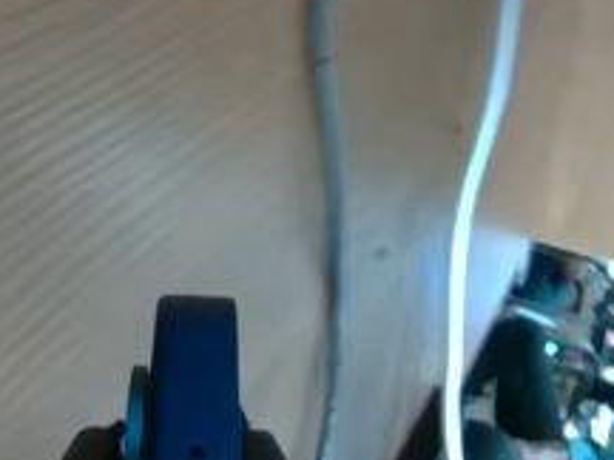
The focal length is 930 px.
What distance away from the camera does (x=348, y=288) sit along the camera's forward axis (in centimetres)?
36.5

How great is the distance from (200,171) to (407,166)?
19.8 centimetres

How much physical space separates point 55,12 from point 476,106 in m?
0.379

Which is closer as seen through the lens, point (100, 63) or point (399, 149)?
point (100, 63)

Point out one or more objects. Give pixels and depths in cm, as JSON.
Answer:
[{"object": "phone", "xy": [191, 384], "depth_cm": 8.1}]

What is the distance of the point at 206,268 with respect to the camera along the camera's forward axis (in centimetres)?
23.8

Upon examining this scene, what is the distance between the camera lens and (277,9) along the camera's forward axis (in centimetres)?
23.6

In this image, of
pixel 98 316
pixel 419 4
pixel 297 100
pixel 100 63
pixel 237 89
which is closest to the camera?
pixel 100 63

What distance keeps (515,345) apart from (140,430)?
206.4cm

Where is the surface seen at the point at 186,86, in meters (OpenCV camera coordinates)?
(-0.027, -0.032, 0.200)

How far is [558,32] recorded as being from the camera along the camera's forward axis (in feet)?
2.408

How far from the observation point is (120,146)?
0.598 feet

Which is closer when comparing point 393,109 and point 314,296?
point 314,296

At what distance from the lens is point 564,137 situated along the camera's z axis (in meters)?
0.861

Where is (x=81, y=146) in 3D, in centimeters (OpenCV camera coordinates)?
(-4.3, -1.6, 16.9)

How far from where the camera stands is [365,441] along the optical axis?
0.463 metres

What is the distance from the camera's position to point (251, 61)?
229 millimetres

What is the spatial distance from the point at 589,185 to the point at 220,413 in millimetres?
836
